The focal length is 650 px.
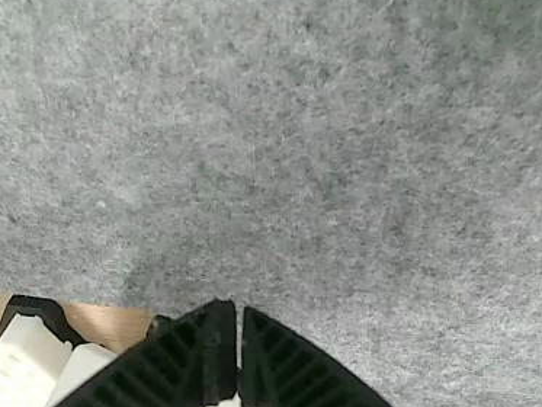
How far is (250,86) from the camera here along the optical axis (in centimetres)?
16.8

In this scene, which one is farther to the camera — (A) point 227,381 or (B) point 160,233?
(B) point 160,233

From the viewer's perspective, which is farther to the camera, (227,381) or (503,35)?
(503,35)

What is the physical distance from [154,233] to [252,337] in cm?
8.9

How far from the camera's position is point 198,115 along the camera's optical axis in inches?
6.93

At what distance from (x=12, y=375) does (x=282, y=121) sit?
14.3cm

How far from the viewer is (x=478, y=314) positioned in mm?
199

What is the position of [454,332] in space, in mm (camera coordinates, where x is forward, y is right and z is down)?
(206, 58, 41)

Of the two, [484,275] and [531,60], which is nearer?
[531,60]

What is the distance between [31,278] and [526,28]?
174 millimetres

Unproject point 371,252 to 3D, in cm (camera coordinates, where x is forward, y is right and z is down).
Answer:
(19.3, 3.0, 1.4)

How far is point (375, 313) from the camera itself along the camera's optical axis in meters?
0.207

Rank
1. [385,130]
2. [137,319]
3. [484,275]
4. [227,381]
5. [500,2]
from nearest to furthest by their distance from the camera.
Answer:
[227,381]
[500,2]
[385,130]
[484,275]
[137,319]

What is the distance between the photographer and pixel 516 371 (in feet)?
0.693

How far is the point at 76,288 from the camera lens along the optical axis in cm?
22.6

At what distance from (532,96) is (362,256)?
0.219ft

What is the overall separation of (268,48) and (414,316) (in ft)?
0.319

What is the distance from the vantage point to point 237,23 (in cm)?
15.8

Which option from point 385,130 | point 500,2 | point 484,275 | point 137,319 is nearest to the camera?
point 500,2

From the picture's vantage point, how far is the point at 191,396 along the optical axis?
0.110 meters

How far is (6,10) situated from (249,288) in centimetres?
10.6

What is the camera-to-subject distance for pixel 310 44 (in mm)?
157

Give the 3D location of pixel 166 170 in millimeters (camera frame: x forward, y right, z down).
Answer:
(189, -30, -9)
